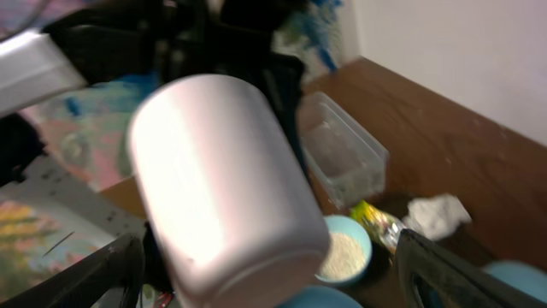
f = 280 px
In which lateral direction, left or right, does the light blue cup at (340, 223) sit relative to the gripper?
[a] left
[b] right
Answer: b
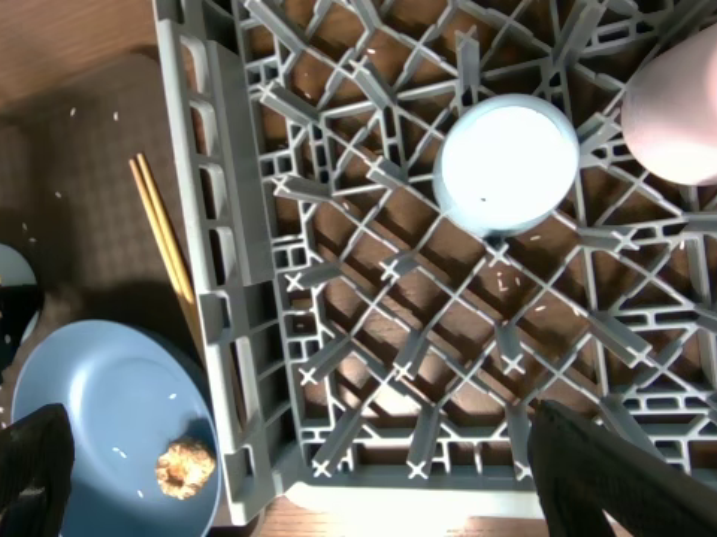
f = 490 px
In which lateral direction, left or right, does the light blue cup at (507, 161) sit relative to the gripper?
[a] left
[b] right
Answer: b
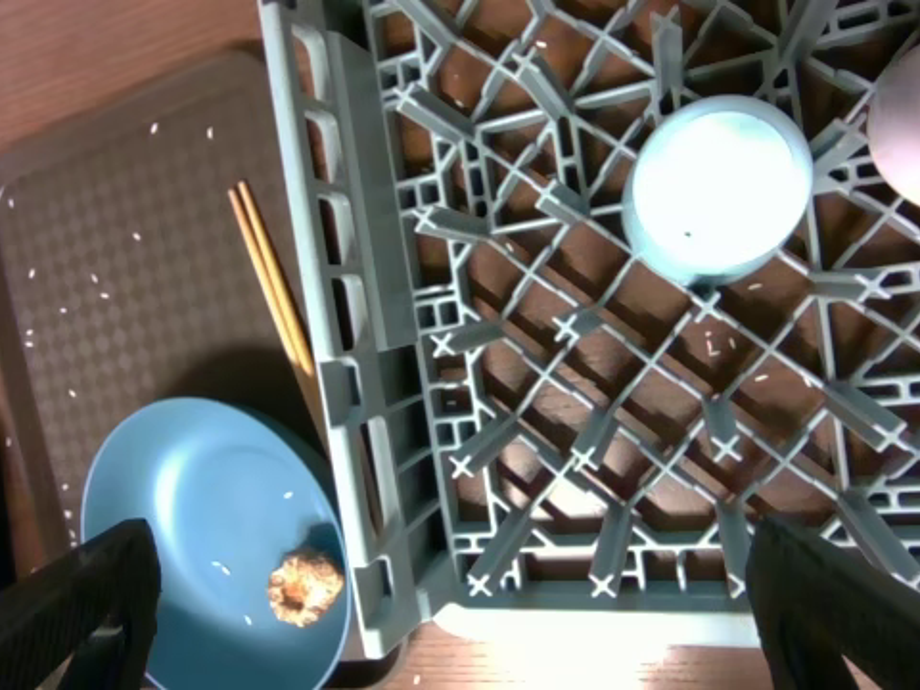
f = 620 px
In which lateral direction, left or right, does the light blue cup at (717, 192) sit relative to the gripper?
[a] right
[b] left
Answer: a
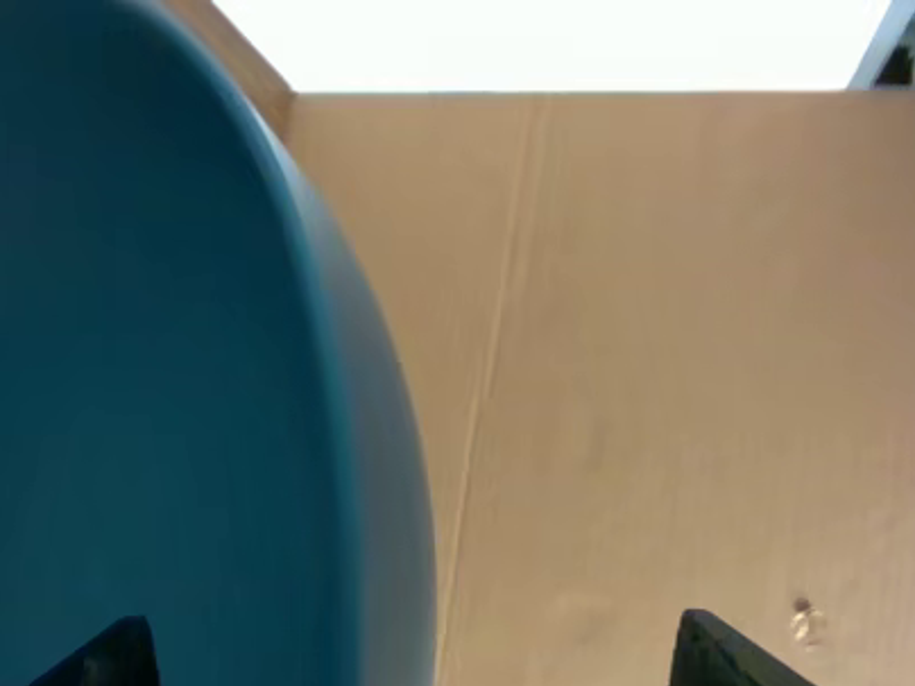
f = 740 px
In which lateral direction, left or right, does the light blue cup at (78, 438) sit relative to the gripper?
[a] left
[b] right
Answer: a
